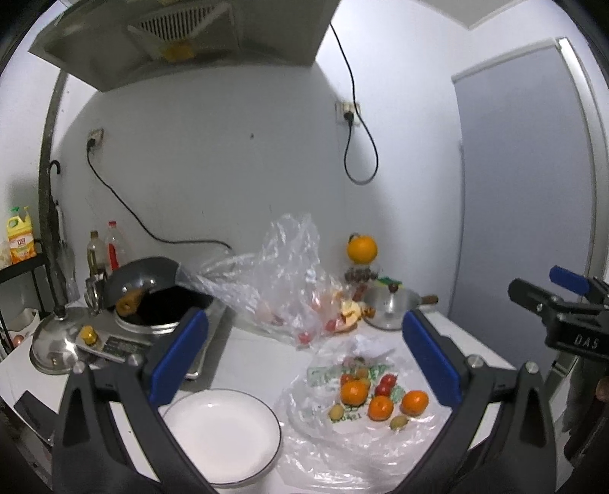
**What is the depth value of pixel (350,148)?**
75.4 cm

**Next, the distance between pixel (259,289) and the empty white plate near (219,433). It may not be in the frame, in which case answer "not visible".**
29.7 cm

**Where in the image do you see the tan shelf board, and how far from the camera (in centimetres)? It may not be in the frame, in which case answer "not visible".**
not visible

**How far is pixel (152,377) away from pixel (388,322)?**
55.6 cm

